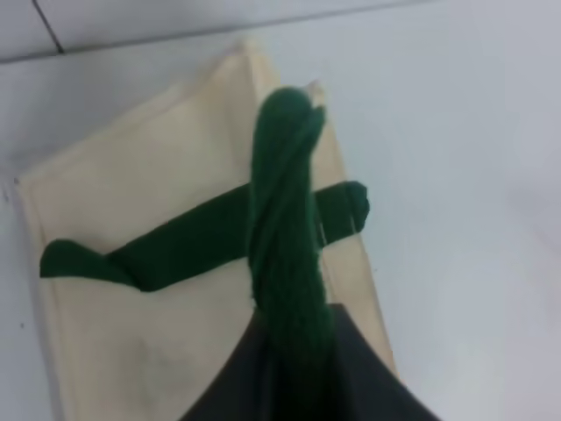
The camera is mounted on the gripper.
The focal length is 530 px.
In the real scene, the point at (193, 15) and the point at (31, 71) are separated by 14.8 cm, point to point.
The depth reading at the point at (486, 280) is 46.5 cm.
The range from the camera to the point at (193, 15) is 46.9 cm.
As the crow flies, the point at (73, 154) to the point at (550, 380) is 44.7 cm.
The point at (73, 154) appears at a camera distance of 45.3 cm.
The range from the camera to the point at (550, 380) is 45.6 cm.
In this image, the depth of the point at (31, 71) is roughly 46.4 cm.
